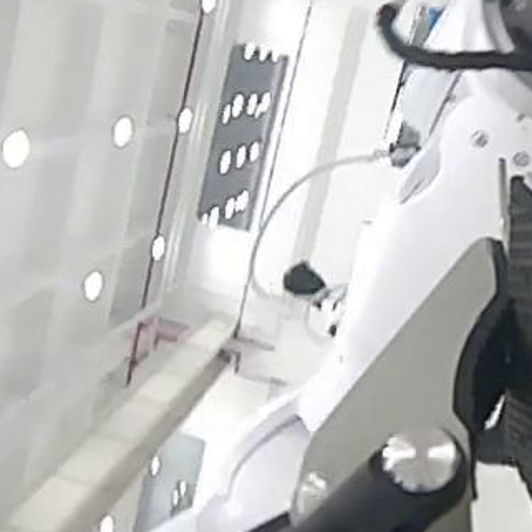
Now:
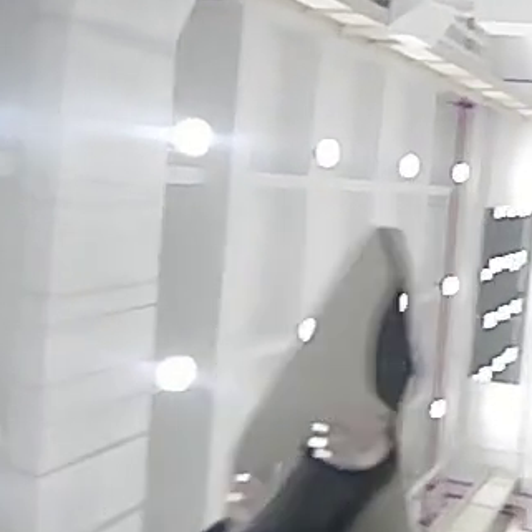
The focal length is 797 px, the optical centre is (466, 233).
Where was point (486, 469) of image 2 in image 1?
[205, 313]
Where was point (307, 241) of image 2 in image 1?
[20, 46]
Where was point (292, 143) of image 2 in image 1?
out of view
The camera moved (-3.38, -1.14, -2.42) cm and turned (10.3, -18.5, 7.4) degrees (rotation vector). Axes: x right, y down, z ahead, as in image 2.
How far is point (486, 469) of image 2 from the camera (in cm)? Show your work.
Match in image 1: (205, 313)
Lens distortion: small
With the camera's turn undone = (205, 313) rotated by (-10.3, 18.5, -7.4) degrees = (488, 472)
Parallax in y = 472 - 469 = 3 px, too small to triangulate
Depth by eye ≈ 667.1 cm
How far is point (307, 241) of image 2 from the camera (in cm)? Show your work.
Match in image 1: (20, 46)
Lens distortion: too large to triangulate
Depth by eye ≈ 545.3 cm
